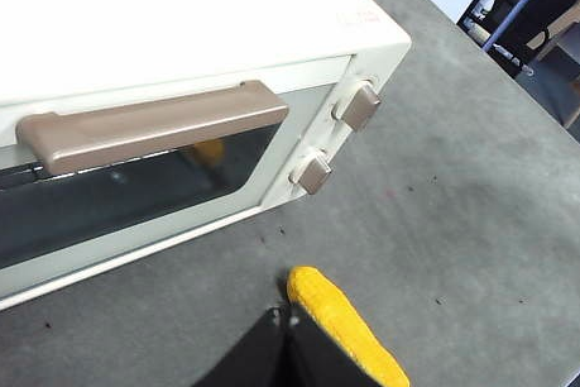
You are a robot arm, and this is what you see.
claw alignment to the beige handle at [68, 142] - Left by 8.8 centimetres, up by 1.4 centimetres
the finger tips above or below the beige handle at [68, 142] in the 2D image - Below
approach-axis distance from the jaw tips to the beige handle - 12.0 centimetres
